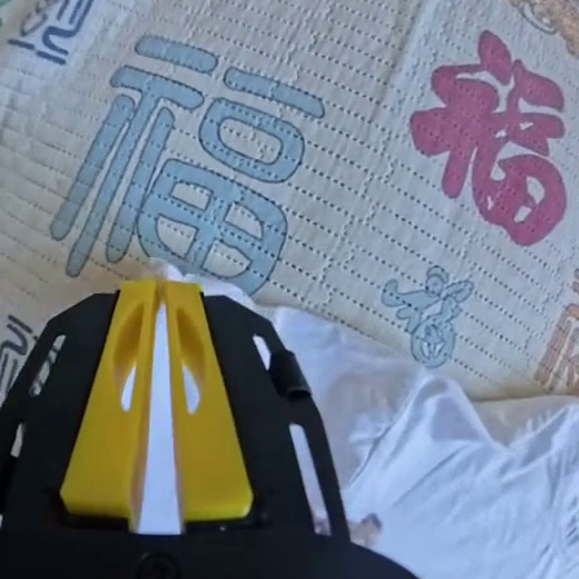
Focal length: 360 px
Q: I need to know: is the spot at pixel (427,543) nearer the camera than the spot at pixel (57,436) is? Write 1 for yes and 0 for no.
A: 0
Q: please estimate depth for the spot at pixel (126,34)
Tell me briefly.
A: Depth: 0.175 m.
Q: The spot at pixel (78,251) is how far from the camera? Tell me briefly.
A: About 0.184 m from the camera.
